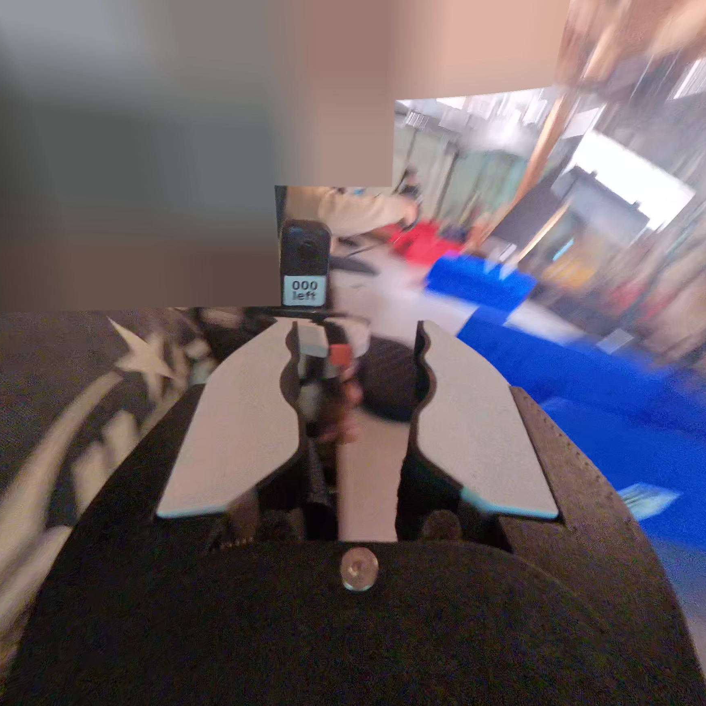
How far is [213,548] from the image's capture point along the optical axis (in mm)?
58

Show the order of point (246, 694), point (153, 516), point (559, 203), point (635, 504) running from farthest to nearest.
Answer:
point (559, 203) → point (635, 504) → point (153, 516) → point (246, 694)

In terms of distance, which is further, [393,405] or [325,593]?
[393,405]

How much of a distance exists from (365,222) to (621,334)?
0.772 metres

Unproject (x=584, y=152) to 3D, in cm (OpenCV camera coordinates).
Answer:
(56.4, -49.0, 76.9)

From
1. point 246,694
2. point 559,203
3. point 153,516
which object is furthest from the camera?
point 559,203

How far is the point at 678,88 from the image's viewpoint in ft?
11.184

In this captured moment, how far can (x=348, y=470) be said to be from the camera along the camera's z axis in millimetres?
275

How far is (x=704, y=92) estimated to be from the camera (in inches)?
128.81

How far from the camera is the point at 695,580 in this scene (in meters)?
0.273

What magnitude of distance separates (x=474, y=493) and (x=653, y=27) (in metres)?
5.715

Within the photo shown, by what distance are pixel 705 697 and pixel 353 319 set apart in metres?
0.264

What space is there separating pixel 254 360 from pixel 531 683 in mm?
88

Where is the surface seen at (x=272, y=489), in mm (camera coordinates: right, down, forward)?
(-16, 28, 68)

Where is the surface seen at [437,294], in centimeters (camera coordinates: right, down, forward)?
(26.2, -18.4, 100.6)

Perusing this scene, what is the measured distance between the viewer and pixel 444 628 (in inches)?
1.77

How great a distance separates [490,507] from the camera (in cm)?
6.3

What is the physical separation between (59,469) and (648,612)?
0.676 ft

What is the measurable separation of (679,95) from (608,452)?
17.902ft

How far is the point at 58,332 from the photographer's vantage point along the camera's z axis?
0.576 feet

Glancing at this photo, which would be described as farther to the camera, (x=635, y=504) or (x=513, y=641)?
(x=635, y=504)

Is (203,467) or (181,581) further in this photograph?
(203,467)

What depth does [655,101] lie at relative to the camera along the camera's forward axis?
12.004 feet
